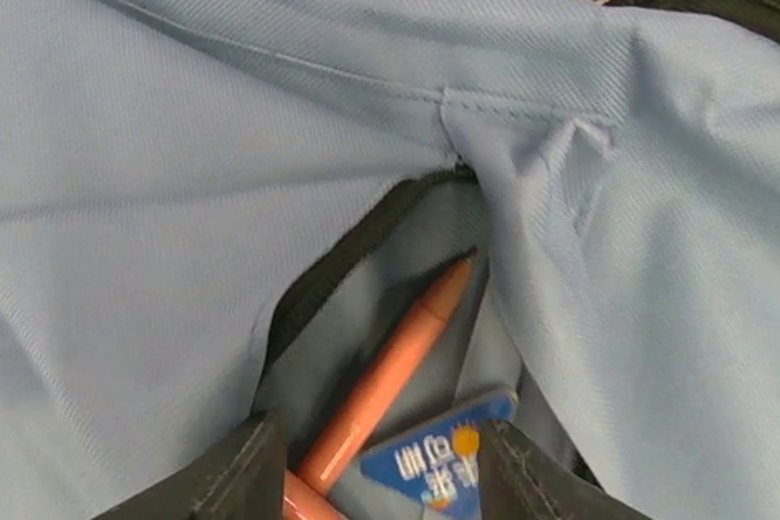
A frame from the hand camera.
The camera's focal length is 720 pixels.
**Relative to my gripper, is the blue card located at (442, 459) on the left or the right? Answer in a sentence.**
To grasp the blue card located at (442, 459), the jaws have to slide right.

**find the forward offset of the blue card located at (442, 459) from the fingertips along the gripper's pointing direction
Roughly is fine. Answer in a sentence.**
Along the tool axis, the blue card located at (442, 459) sits beyond the tool tip by 1 in.

